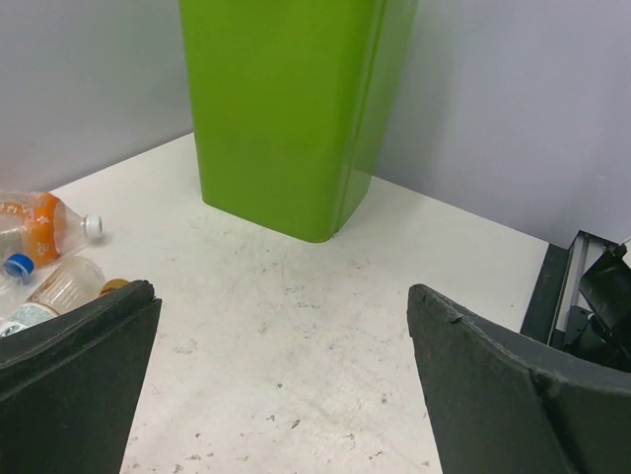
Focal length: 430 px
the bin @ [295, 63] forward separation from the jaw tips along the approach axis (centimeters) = 38.2
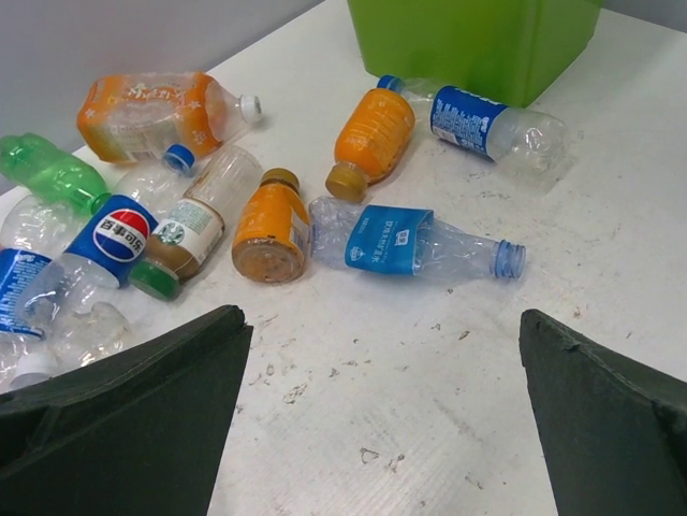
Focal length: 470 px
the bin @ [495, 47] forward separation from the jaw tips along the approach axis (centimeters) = 37.1
